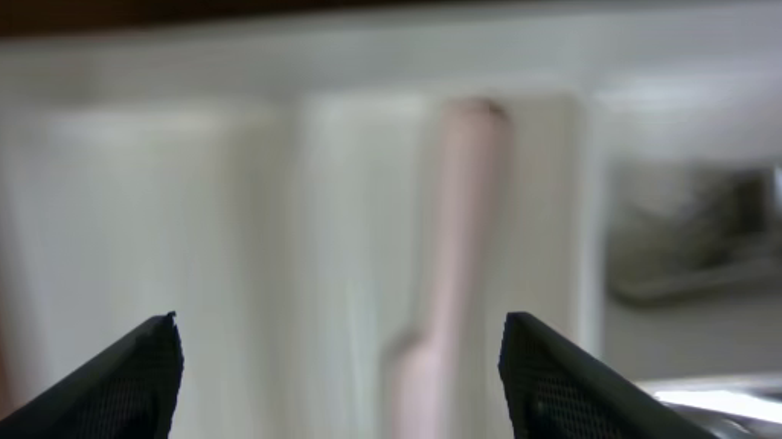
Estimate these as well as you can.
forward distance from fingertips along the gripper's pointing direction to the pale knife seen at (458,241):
86 mm.
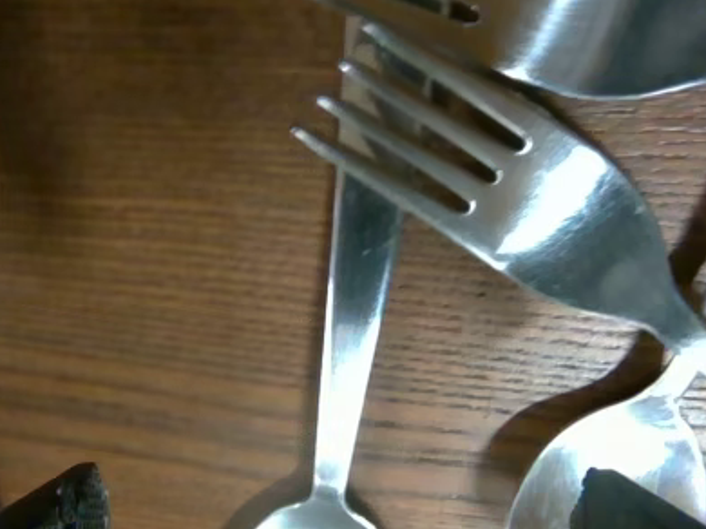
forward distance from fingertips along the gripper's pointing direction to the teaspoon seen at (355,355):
32 mm.
